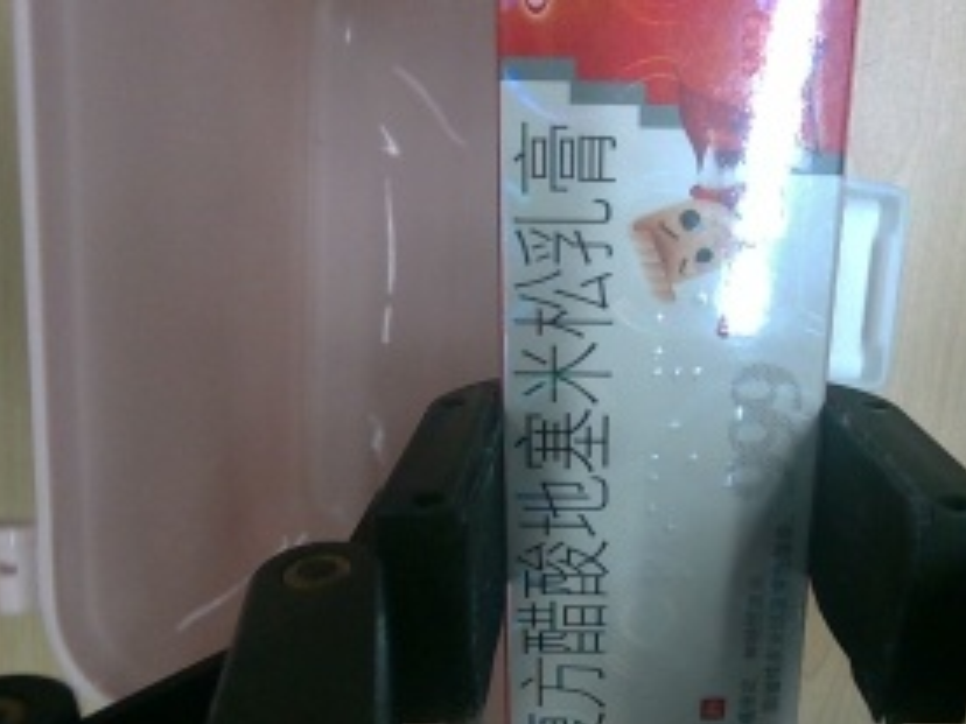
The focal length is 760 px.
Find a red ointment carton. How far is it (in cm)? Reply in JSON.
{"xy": [673, 96], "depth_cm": 8.4}
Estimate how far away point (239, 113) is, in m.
0.23
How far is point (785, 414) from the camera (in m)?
0.09
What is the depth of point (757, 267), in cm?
8.8
